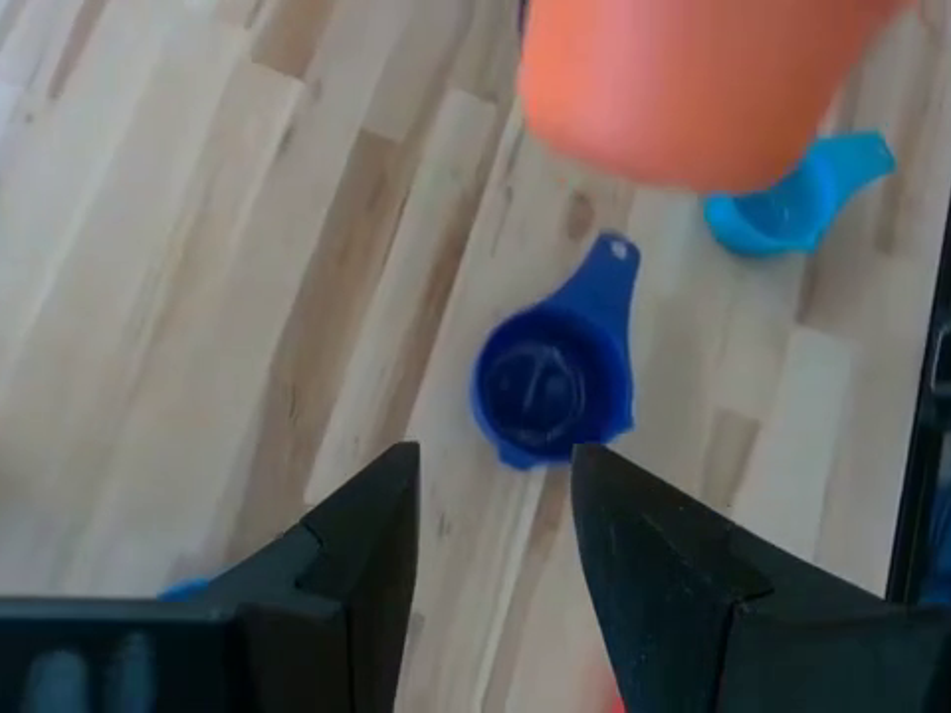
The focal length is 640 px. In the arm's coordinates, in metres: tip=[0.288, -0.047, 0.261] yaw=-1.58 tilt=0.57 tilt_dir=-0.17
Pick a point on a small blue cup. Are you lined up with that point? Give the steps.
Small blue cup: pixel (773, 220)
Spot straight below the gripper: (416, 494)
Offset right in the image ≈ 0.229 m
Offset up in the image ≈ 0.174 m
Image right, in the arm's axes = (cos(yaw), sin(yaw)) = (cos(-1.58), sin(-1.58)) = (-0.009, -1.000)
Image up, in the arm's axes = (-sin(yaw), cos(yaw)) = (1.000, -0.009)
Move = offset right * image right + offset up * image up = 0.229 * (-0.009, -1.000) + 0.174 * (1.000, -0.009) = (0.172, -0.231) m
Target = tip + move = (0.288, -0.047) + (0.172, -0.231) = (0.460, -0.278) m
Distance to move = sqrt(0.172^2 + (-0.231)^2) = 0.288 m
Lined up (within 0.02 m)? 0.288 >= 0.02, so no
